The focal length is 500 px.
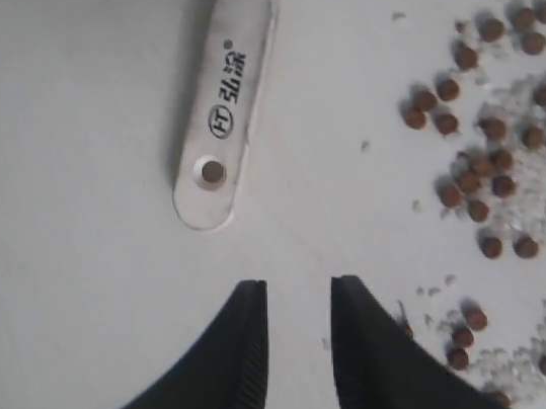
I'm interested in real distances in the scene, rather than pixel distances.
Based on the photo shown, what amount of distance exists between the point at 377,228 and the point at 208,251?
6.8cm

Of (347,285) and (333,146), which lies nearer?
(347,285)

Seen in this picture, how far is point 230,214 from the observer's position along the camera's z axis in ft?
0.635

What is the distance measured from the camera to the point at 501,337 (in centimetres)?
19.0

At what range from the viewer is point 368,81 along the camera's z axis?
18.6 centimetres

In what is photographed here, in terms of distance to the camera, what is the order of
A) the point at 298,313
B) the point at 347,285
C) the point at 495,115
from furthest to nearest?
the point at 298,313 → the point at 495,115 → the point at 347,285

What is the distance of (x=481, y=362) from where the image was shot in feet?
0.632

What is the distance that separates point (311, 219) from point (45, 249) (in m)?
0.113

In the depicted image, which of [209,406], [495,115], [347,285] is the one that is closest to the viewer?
[209,406]

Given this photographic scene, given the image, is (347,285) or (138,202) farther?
(138,202)

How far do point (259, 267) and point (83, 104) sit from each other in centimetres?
9.8

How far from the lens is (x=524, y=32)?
17.5 cm

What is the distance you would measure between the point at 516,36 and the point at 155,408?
0.565 ft

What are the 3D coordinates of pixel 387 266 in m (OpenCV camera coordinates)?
(0.044, 0.024, 0.194)

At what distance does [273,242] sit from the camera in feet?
0.657

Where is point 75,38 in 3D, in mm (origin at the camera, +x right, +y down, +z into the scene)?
(-80, -67, 203)

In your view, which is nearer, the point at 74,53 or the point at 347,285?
the point at 347,285

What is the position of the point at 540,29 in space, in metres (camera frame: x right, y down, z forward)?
(0.096, -0.063, 0.175)

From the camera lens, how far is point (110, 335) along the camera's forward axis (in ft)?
0.708

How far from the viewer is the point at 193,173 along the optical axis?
0.192 metres

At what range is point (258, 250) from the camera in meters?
0.201

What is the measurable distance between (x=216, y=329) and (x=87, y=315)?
0.141m
